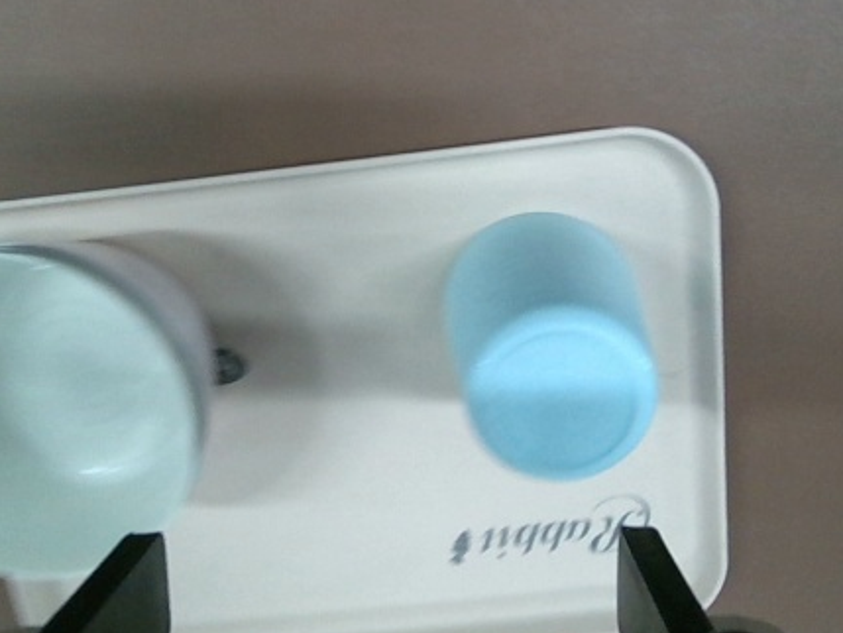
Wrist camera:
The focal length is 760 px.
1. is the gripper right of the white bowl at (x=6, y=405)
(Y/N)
Y.
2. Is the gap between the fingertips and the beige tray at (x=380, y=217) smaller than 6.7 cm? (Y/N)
N.
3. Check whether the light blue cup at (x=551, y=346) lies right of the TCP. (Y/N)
Y.
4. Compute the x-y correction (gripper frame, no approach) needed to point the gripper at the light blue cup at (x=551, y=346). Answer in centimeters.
The gripper should go 4.1 cm to the right and 3.2 cm up.
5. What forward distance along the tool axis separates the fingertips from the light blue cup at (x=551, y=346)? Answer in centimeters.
Estimated 5.6 cm.
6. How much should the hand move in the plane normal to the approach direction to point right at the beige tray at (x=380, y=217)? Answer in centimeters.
To line the gripper up with the beige tray at (x=380, y=217) in its own frame, it should move 1.4 cm to the left and 6.6 cm up.
